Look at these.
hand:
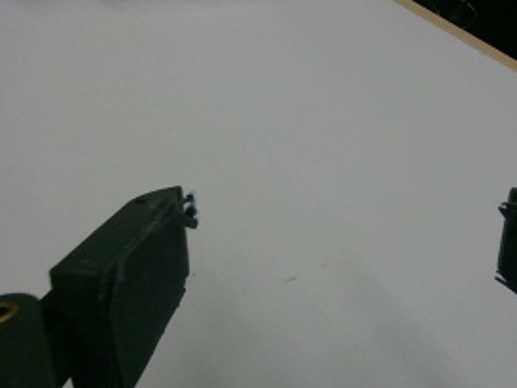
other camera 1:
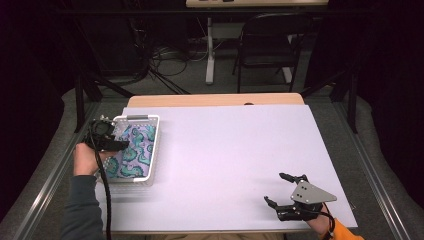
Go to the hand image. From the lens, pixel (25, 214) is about 20.4 centimeters away.
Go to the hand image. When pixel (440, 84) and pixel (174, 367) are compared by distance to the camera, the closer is pixel (174, 367).
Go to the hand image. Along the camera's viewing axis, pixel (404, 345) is 17.7 centimeters out.
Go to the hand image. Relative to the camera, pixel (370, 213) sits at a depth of 23.2 centimeters.
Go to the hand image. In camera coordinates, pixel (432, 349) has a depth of 17.7 centimeters.
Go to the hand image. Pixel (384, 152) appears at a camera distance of 27.6 centimeters.
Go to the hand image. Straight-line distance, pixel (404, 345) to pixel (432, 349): 1.3 centimeters.
